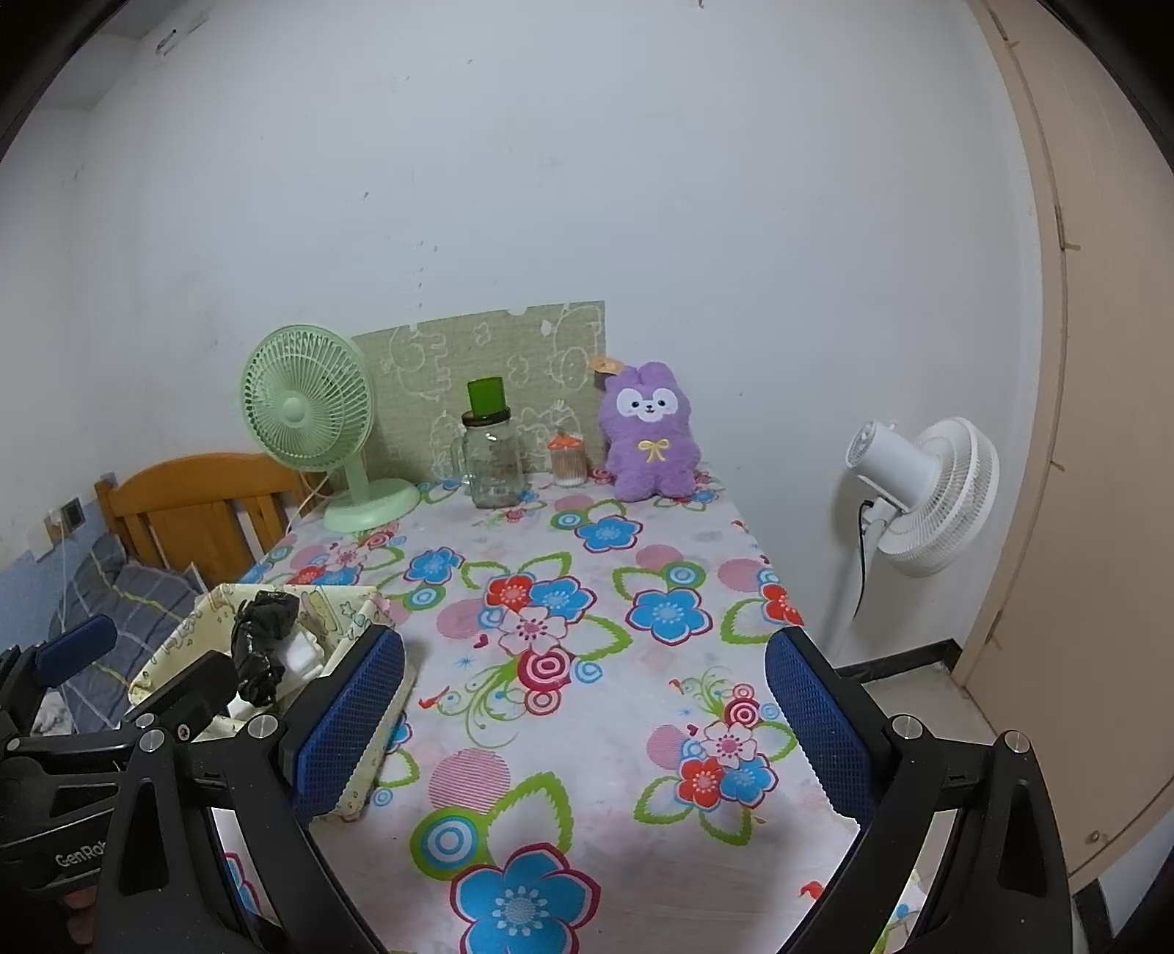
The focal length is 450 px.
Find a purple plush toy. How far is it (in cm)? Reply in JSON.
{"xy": [654, 455], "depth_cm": 63.0}
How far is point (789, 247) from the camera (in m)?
0.622
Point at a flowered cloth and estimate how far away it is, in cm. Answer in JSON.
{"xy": [596, 776], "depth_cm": 26.5}
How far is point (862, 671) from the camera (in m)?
1.038
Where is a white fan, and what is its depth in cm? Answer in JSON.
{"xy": [935, 485], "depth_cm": 56.7}
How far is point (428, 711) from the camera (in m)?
0.325
